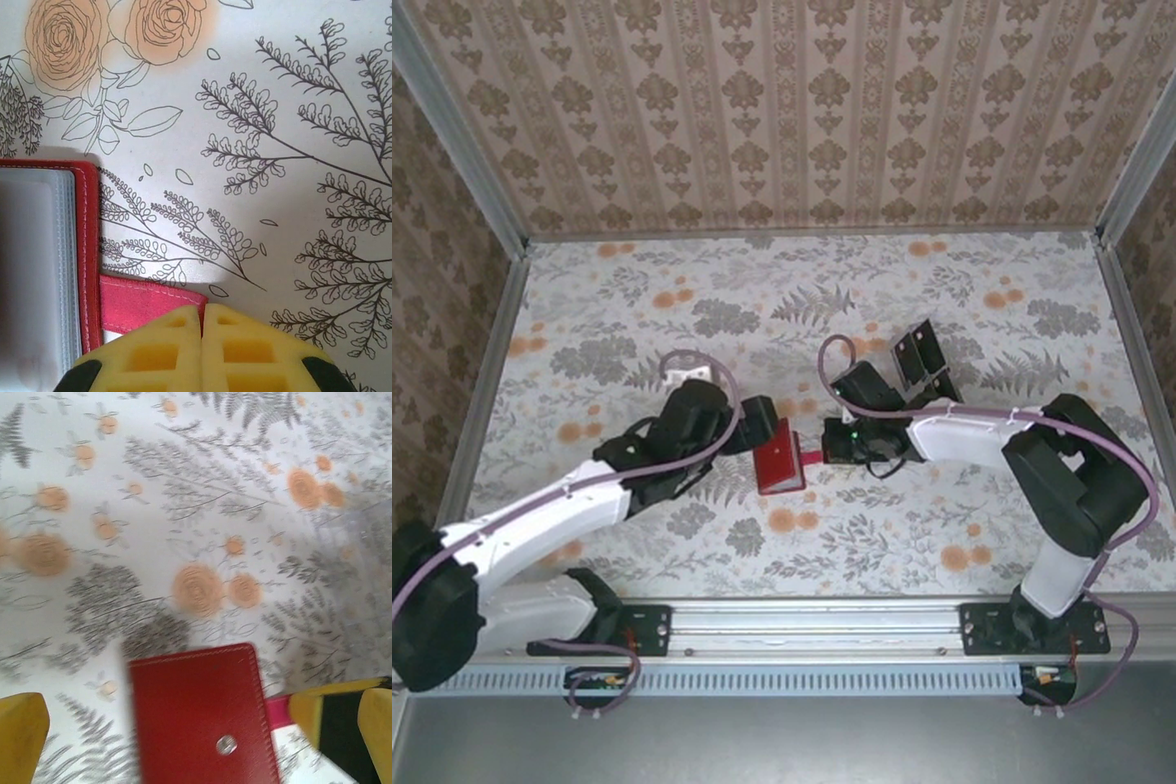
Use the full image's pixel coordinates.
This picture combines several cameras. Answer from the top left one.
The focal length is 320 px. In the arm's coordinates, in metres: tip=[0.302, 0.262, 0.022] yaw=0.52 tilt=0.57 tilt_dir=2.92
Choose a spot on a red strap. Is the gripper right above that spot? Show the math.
Red strap: pixel (146, 302)
Going straight down, the gripper lands at: (212, 309)
Offset right in the picture ≈ -0.023 m
Offset up in the picture ≈ 0.000 m
Picture right, in the arm's axes = (cos(yaw), sin(yaw)) = (cos(0.52), sin(0.52)) = (0.868, 0.497)
Picture up, in the arm's axes = (-sin(yaw), cos(yaw)) = (-0.497, 0.868)
Move = offset right × picture right + offset up × picture up = -0.023 × (0.868, 0.497) + 0.000 × (-0.497, 0.868) = (-0.020, -0.011) m
Goal = tip + move = (0.302, 0.262) + (-0.020, -0.011) = (0.282, 0.251) m
Length of the move = √((-0.020)² + (-0.011)²) = 0.023 m
Lined up (within 0.02 m)? 0.023 ≥ 0.02, so no
